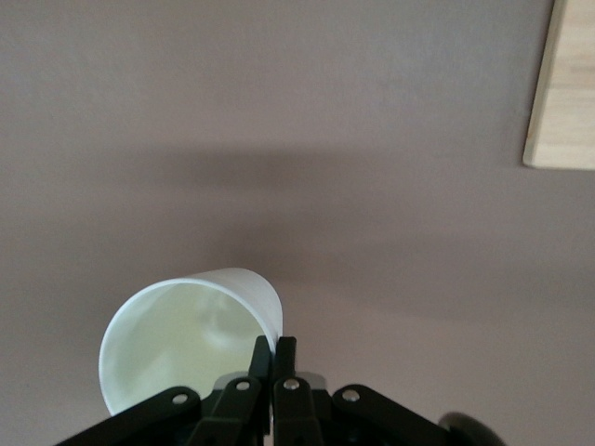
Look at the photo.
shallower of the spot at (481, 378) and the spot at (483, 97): spot at (483, 97)
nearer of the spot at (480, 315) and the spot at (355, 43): spot at (355, 43)
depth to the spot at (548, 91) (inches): 10
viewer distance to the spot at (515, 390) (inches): 13
